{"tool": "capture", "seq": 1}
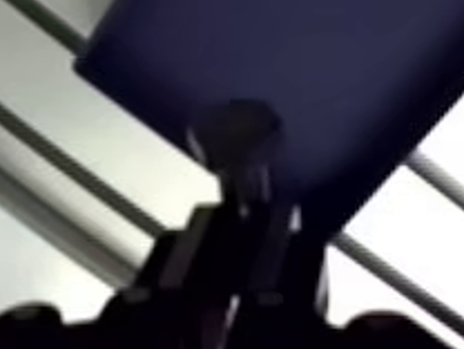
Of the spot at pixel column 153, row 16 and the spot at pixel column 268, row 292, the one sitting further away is the spot at pixel column 153, row 16.
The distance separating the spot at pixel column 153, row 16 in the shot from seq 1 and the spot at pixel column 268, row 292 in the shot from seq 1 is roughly 21.8 centimetres.
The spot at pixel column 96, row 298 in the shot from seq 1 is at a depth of 39.0 centimetres.
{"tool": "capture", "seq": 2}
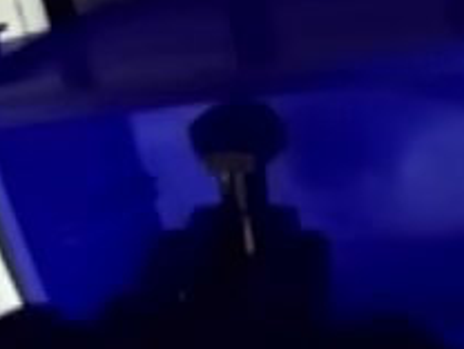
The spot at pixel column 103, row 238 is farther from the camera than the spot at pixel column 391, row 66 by 10.8 centimetres.
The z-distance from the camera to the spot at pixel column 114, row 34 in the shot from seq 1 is 34.6 centimetres.
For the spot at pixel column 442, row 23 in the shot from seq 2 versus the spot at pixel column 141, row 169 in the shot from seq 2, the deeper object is the spot at pixel column 141, row 169 in the shot from seq 2.
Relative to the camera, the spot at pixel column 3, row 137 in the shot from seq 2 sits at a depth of 18.9 centimetres.
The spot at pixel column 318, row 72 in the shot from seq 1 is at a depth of 34.0 centimetres.
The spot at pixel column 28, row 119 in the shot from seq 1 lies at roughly 37.3 centimetres from the camera.
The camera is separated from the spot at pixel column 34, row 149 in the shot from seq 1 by 38.2 centimetres.
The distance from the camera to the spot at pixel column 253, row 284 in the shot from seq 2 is 14.3 centimetres.
